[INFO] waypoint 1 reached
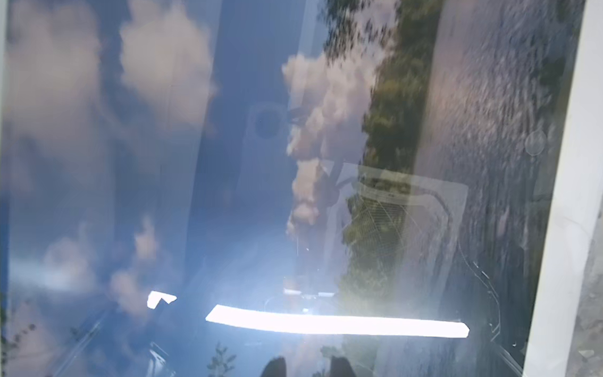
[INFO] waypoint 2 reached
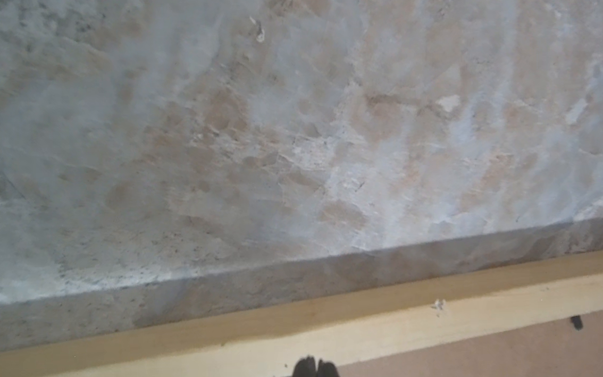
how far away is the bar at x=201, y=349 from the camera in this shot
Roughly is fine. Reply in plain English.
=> In this image, the depth of the bar at x=201, y=349 is roughly 11 centimetres.
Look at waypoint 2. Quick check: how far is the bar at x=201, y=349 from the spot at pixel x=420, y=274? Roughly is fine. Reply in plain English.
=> From the bar at x=201, y=349 to the spot at pixel x=420, y=274 it is 8 centimetres.
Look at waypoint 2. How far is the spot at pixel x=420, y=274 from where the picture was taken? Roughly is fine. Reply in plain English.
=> Looking through the camera, the spot at pixel x=420, y=274 is about 13 centimetres away.
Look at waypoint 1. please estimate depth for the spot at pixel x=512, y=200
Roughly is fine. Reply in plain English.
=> In camera coordinates, the spot at pixel x=512, y=200 has a depth of 17 centimetres.
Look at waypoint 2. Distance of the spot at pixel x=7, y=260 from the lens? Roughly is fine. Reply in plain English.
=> Measured from the camera, the spot at pixel x=7, y=260 is 10 centimetres away.
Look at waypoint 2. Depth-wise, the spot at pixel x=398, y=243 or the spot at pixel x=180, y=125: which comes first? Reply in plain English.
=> From the camera's viewpoint, the closer of the spot at pixel x=398, y=243 and the spot at pixel x=180, y=125 is the spot at pixel x=180, y=125.
